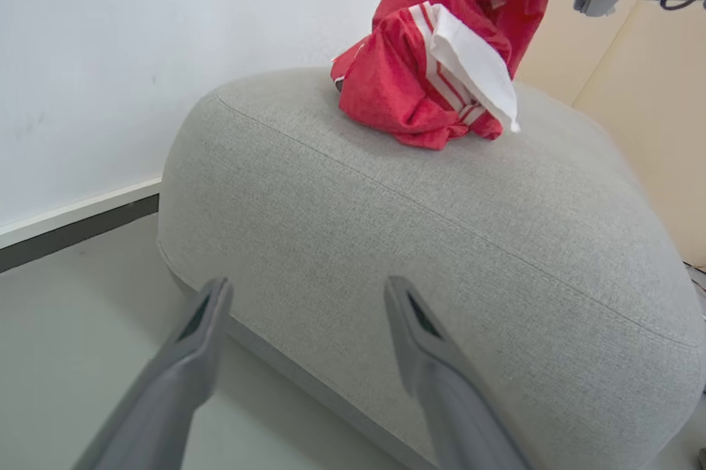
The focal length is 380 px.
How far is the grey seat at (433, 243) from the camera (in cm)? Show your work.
Actual span: about 51.2 cm
Edges: (221, 86), (680, 427)
Span in the image = sqrt((680 - 221)^2 + (427 - 86)^2) = 572 px
Depth = focal length * actual span / span in the image = 380 * 51.2 / 572 = 34.0 cm
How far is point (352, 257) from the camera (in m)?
0.335
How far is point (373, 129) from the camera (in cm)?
36.4
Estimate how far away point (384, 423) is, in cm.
38.9
